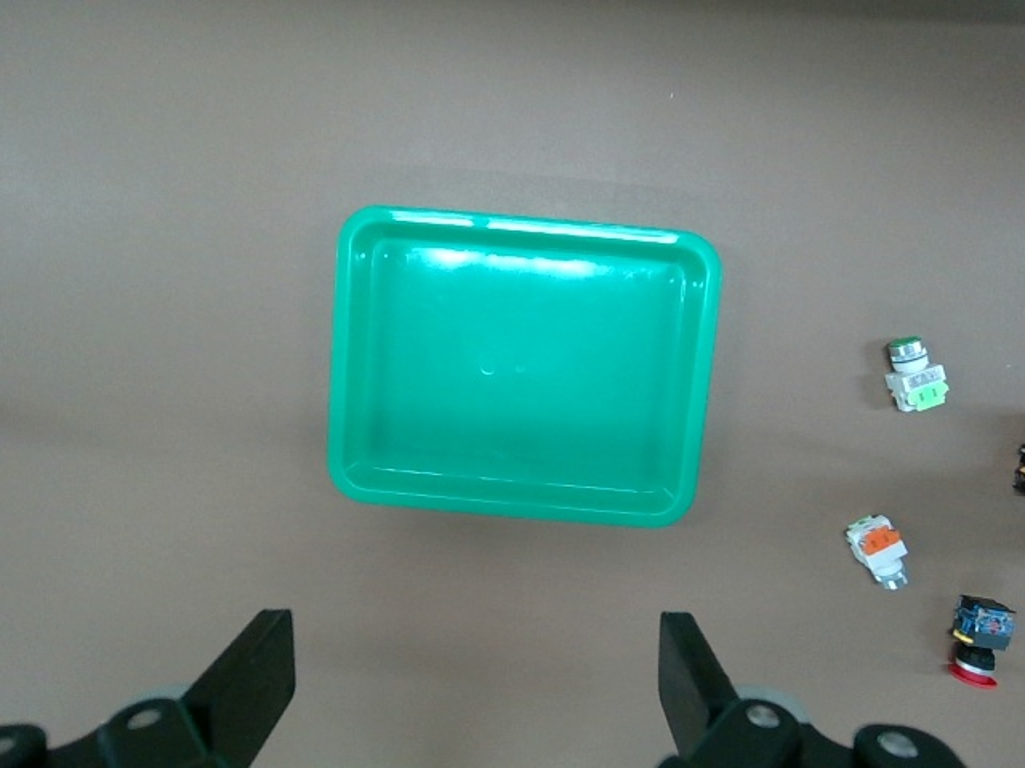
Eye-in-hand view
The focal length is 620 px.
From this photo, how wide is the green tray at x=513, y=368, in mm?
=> Close to 330 mm.
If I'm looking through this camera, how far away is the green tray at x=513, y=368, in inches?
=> 22.5 in or so.
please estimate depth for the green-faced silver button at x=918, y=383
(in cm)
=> About 54.1 cm from the camera.
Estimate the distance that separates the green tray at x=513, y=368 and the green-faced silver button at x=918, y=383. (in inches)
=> Straight line: 14.1 in.
